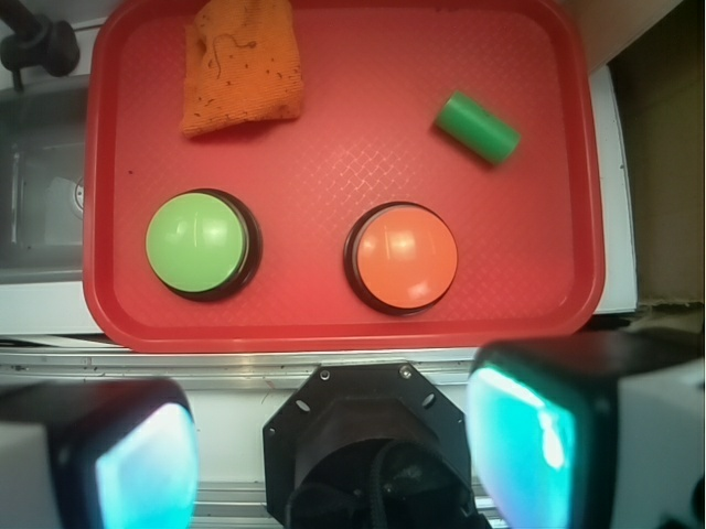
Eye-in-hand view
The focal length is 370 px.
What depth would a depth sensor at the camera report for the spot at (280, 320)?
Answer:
Roughly 0.287 metres from the viewpoint.
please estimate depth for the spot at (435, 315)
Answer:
Depth: 0.289 metres.
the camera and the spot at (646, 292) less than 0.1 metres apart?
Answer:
no
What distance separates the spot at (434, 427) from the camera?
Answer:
Roughly 0.266 metres from the viewpoint.
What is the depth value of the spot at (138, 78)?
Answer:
0.290 metres from the camera.
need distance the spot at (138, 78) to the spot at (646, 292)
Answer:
Straight line: 0.465 metres.
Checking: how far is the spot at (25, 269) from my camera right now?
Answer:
Roughly 0.287 metres from the viewpoint.
